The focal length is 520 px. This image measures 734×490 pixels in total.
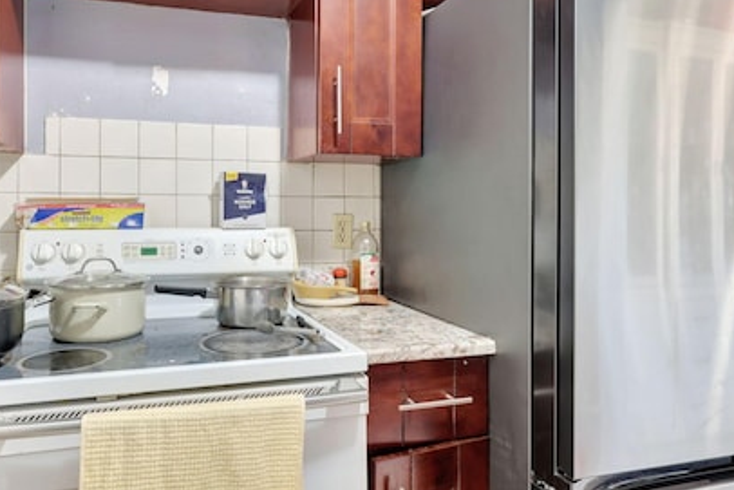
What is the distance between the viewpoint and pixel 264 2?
1.64 metres

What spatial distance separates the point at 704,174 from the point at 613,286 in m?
0.32

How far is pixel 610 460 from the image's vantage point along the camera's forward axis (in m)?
1.11

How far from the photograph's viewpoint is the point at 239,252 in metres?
1.59

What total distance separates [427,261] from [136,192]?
38.3 inches

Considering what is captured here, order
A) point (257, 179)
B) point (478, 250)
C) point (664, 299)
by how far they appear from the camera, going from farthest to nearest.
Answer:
point (257, 179), point (478, 250), point (664, 299)

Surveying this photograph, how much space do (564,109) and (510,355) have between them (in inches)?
21.9

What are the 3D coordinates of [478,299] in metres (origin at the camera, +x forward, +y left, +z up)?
(1.37, -0.27, -0.13)

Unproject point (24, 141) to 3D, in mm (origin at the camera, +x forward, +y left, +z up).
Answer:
(1485, 1086, 327)

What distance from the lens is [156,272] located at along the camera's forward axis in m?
1.48

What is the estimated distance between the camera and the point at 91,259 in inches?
53.0

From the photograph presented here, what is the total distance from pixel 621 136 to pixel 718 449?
0.69 m

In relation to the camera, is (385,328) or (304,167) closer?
(385,328)

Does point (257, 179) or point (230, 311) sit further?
point (257, 179)

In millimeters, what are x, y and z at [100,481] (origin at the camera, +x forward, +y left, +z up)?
(854, 464, -411)

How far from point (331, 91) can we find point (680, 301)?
0.99 m

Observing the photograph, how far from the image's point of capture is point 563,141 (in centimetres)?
110

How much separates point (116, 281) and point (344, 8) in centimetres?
100

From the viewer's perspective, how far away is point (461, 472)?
4.30 feet

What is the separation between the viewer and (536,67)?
1156mm

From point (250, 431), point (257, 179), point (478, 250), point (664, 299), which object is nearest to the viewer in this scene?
point (250, 431)

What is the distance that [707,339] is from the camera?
3.90ft

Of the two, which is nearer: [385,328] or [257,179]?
[385,328]
